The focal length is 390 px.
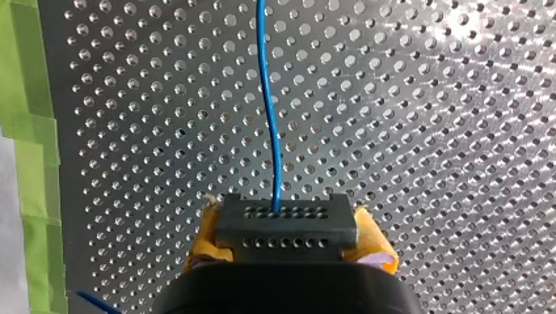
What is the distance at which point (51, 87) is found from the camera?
34.2 cm

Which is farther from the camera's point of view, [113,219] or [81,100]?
[113,219]

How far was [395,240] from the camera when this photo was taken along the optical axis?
39.1 cm

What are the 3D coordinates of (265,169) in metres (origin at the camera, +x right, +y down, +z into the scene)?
(-0.013, 0.001, 0.365)

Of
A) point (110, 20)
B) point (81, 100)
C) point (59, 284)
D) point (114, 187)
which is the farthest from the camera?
point (59, 284)

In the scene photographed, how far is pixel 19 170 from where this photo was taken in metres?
0.38

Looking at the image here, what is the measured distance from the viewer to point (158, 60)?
0.33m

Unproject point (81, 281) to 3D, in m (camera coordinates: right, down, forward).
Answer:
(-0.213, 0.123, 0.428)

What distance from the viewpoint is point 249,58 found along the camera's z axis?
0.33 metres

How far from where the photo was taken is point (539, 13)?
11.92 inches

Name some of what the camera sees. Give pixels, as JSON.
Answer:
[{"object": "black connector", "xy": [285, 226]}]

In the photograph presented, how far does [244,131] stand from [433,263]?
0.23 meters

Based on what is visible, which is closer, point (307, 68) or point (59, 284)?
point (307, 68)

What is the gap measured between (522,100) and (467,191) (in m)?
0.09

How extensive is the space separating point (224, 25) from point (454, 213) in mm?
269

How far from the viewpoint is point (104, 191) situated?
382 millimetres

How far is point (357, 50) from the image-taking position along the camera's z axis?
319 mm

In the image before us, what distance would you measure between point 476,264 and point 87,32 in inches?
16.49
